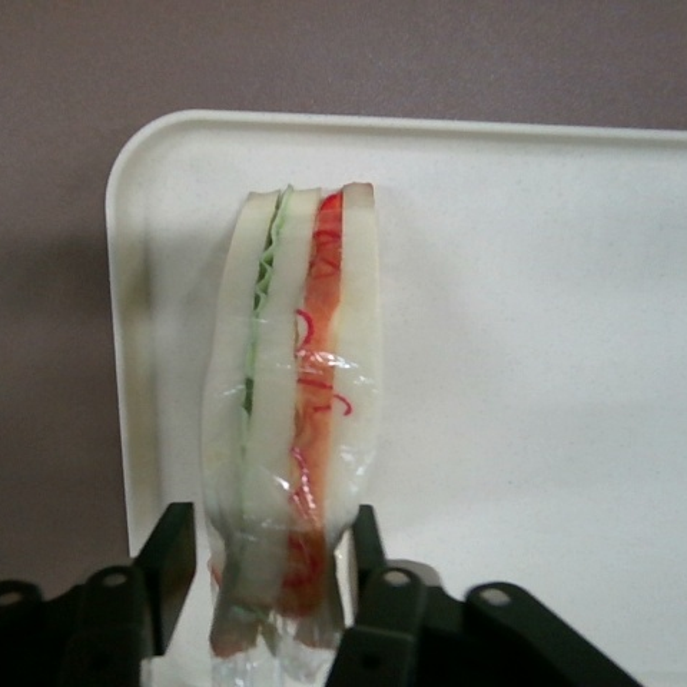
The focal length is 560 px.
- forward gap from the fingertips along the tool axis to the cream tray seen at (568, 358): 0.07 m
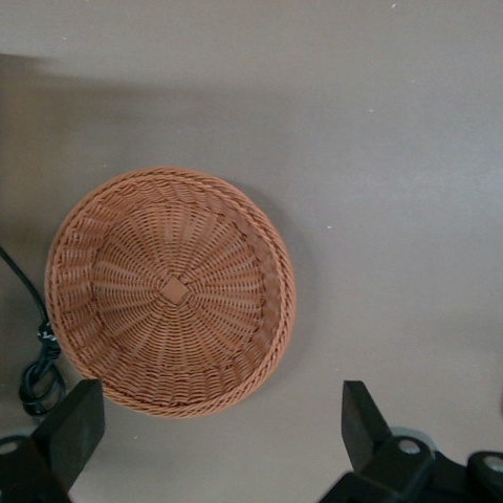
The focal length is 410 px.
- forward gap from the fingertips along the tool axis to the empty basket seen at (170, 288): 0.33 m
